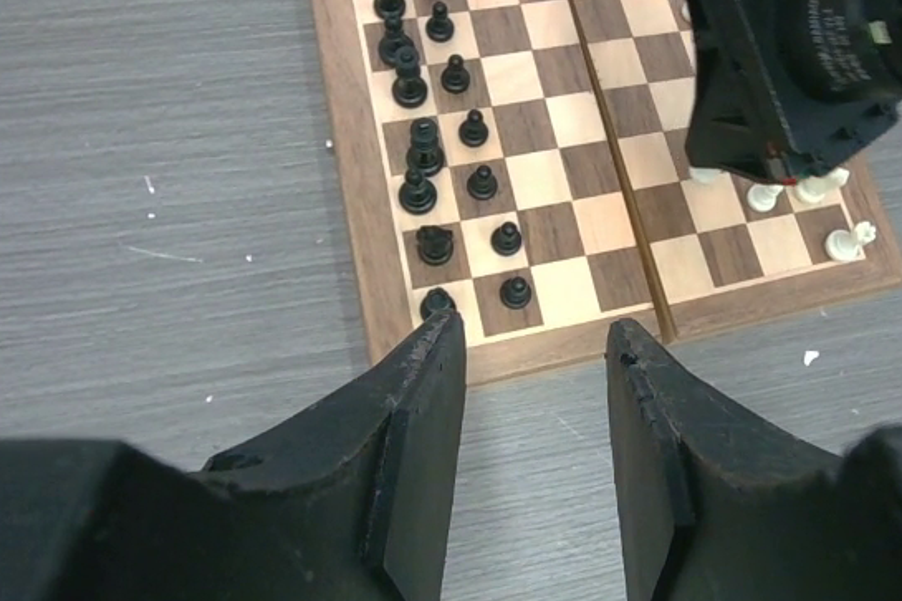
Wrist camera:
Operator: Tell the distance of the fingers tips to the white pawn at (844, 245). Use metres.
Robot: 0.289 m
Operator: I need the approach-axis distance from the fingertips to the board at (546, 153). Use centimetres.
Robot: 20.4 cm
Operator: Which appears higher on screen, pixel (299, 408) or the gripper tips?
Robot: the gripper tips
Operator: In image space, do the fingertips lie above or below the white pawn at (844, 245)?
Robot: below
